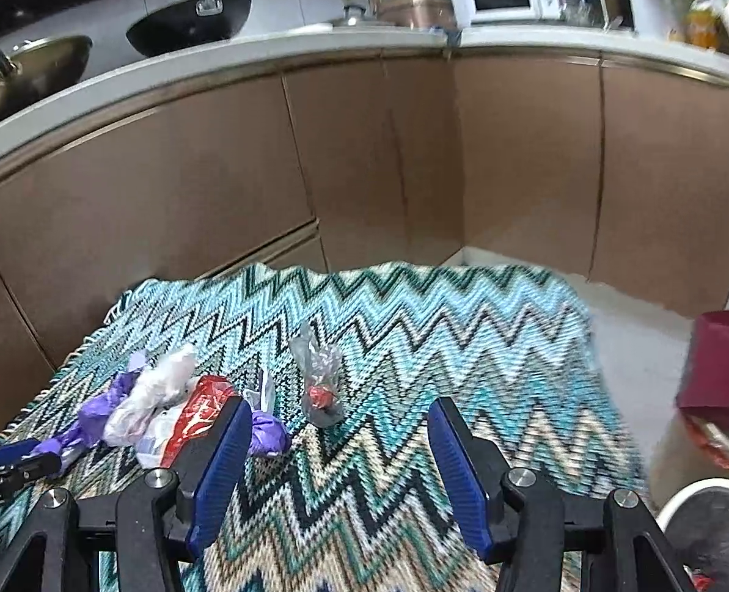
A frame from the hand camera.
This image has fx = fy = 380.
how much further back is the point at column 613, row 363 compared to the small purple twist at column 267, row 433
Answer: 23.7 inches
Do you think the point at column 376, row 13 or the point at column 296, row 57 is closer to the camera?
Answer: the point at column 296, row 57
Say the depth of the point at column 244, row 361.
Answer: 13.7 inches
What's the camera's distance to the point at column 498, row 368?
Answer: 11.6 inches
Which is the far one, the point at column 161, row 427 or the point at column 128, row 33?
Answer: the point at column 128, row 33
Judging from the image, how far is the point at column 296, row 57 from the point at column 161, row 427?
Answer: 26.0 inches
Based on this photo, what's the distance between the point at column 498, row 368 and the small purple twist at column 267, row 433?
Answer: 7.4 inches
